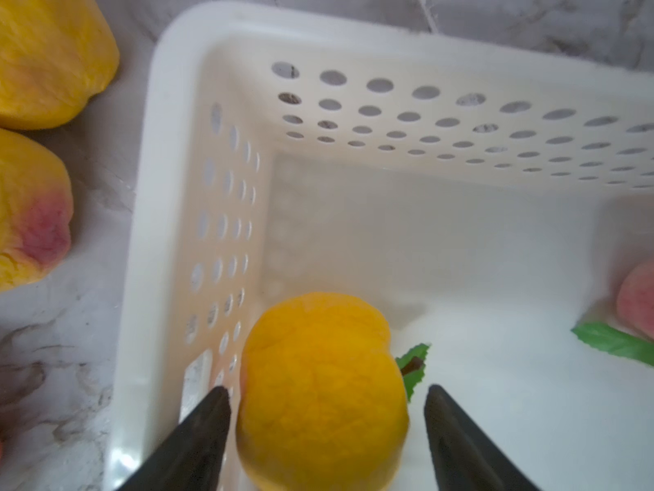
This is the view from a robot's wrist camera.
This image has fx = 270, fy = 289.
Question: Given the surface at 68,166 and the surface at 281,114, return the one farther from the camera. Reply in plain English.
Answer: Of the surface at 68,166 and the surface at 281,114, the more remote from the camera is the surface at 68,166.

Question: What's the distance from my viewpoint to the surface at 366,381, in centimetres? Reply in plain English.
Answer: The surface at 366,381 is at a depth of 8.7 centimeters.

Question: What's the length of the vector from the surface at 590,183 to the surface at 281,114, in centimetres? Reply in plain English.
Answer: The segment joining the surface at 590,183 and the surface at 281,114 has a length of 15.8 centimeters.

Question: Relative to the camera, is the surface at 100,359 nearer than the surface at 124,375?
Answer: no

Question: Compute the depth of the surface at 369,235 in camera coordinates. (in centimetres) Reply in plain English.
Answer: The z-distance from the camera to the surface at 369,235 is 15.2 centimeters.

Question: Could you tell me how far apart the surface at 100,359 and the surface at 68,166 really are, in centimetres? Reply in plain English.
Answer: The distance of the surface at 100,359 from the surface at 68,166 is about 9.7 centimeters.

